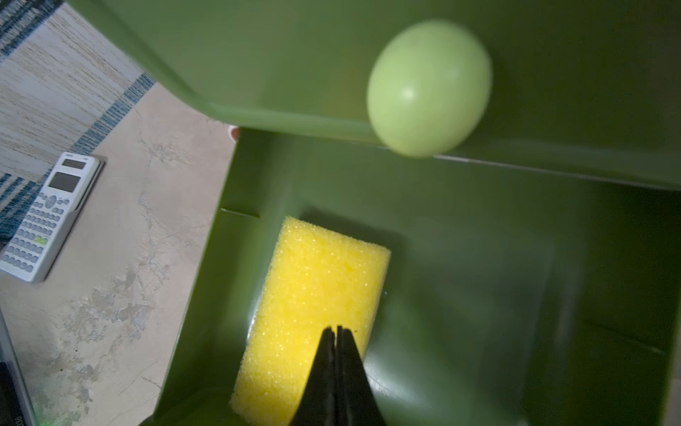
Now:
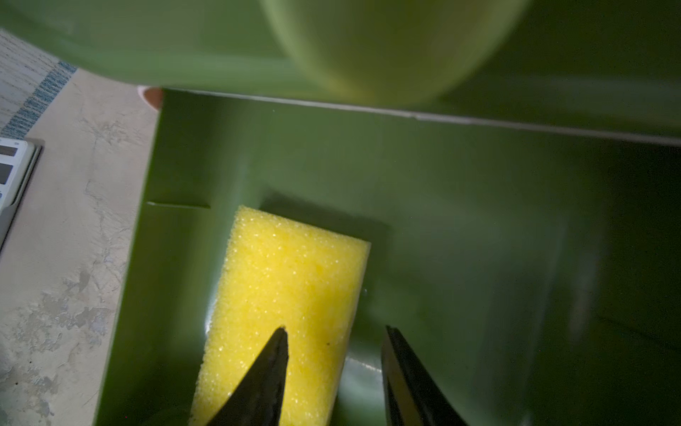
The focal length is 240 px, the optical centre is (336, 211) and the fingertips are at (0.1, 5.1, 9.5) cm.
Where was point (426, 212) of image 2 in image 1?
[436, 228]
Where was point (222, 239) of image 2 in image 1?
[269, 243]
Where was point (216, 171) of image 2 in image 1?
[267, 188]
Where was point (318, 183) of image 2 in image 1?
[349, 201]
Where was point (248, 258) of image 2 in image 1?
[291, 258]
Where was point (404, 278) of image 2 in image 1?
[418, 282]
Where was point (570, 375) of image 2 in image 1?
[560, 374]
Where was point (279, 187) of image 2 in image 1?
[315, 203]
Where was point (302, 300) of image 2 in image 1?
[335, 294]
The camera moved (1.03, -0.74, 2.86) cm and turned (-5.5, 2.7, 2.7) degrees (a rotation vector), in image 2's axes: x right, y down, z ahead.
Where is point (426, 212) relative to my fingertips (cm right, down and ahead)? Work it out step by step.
In image 1: (436, 228)
Lens distortion: small
Corrected for the turn = (436, 228) rotated by (5.5, -2.7, -2.7) degrees = (423, 200)
Parallax in y = 200 - 212 = -12 px
Pixels from centre = 200 - 211 = -11 px
Depth = (focal length × move down - pixels from centre × move ahead) / parallax = (240 × (-0.74) - (-11) × 2.86) / (-12) = (-177.6 - (-31.46)) / (-12) = -146.14 / (-12) = 12.2 cm
Right of the camera = (x - centre x) × depth / focal length = (426 - 336) × 12.2 / 240 = 4.6 cm
Down from the camera = (y - centre y) × depth / focal length = (212 - 211) × 12.2 / 240 = 0.1 cm
From the fingertips = (right, down, depth) - fingertips = (4.6, 0.1, 12.2) - (0.1, 5.1, 9.5) = (4.5, -5.0, 2.7) cm
Would closing now pinch that exact spot? no
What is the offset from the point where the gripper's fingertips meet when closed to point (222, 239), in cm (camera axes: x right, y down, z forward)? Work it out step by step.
In image 1: (269, 243)
Lens distortion: small
Corrected for the turn = (269, 243) rotated by (5.5, -2.7, -2.7) degrees = (258, 223)
Parallax in x = 258 - 222 = 36 px
Pixels from centre = 258 - 336 = -78 px
Depth = (focal length × move right - pixels from centre × move ahead) / parallax = (240 × 1.03 - (-78) × 2.86) / 36 = (247.2 - (-223.08)) / 36 = 470.28 / 36 = 13.1 cm
Right of the camera = (x - centre x) × depth / focal length = (222 - 336) × 13.1 / 240 = -6.2 cm
Down from the camera = (y - centre y) × depth / focal length = (239 - 211) × 13.1 / 240 = 1.5 cm
From the fingertips = (right, down, depth) - fingertips = (-6.2, 1.5, 13.1) - (0.1, 5.1, 9.5) = (-6.3, -3.6, 3.6) cm
Would closing now pinch that exact spot? no
